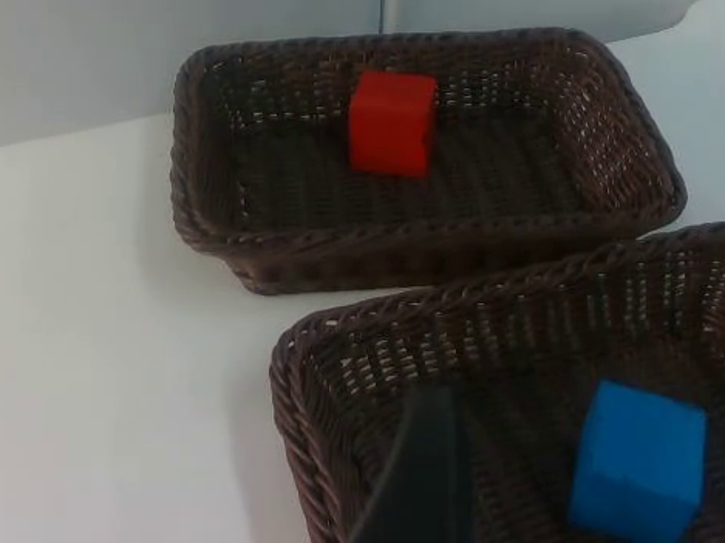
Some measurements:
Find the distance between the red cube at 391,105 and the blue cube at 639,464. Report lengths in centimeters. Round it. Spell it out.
twenty-six centimetres

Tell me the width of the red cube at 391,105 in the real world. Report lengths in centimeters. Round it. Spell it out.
five centimetres

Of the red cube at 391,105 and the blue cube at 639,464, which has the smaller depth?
the blue cube

